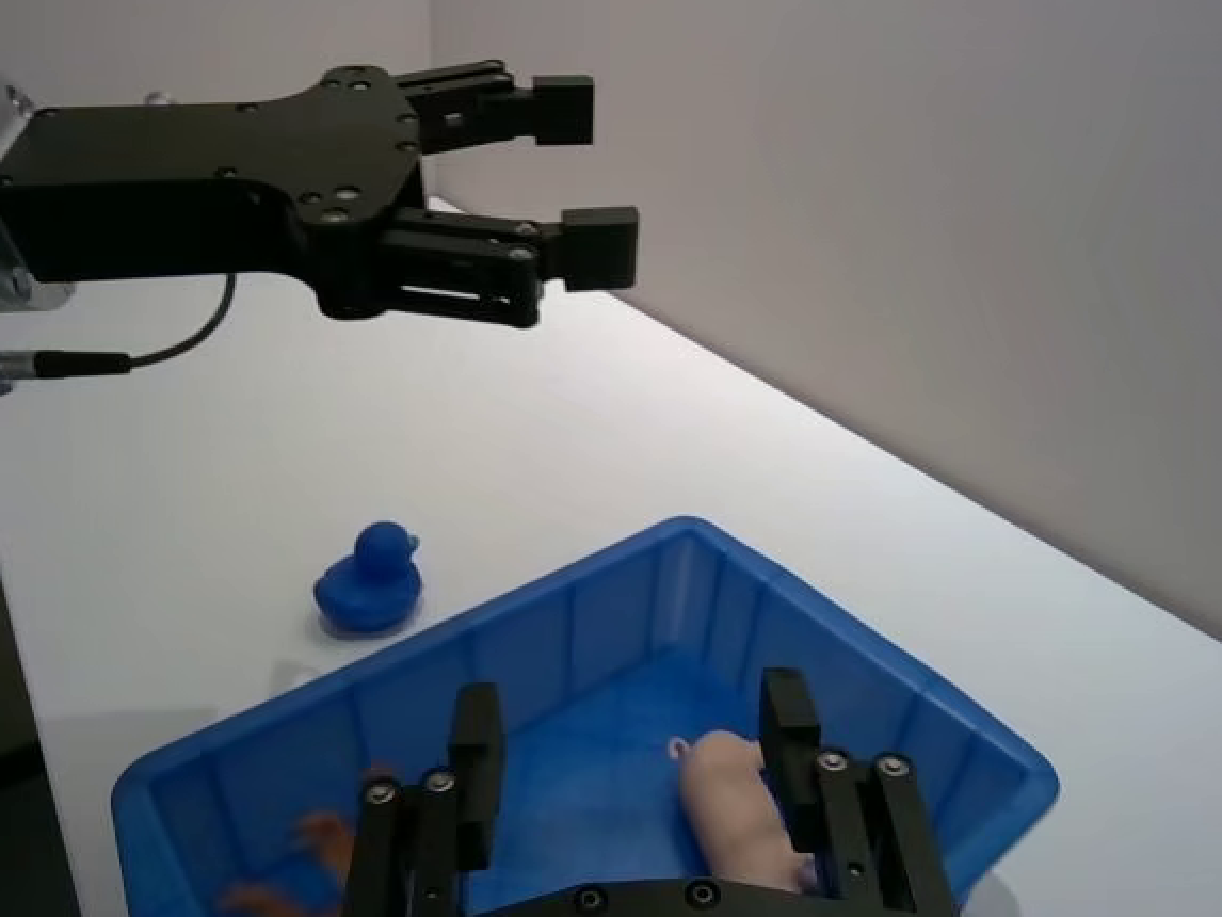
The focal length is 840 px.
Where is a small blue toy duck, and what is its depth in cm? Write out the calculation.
Location: (370, 583)
Endpoints: (333, 632), (417, 539)
Span in the image = sqrt((417 - 333)**2 + (632 - 539)**2) = 125 px
Physical span ~ 5.8 cm
Distance from the camera = focal length * physical span / span in the image = 840 * 5.8 / 125 = 39.0 cm
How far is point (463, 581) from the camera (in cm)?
44.0
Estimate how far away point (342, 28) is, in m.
0.843
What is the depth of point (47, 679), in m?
0.368
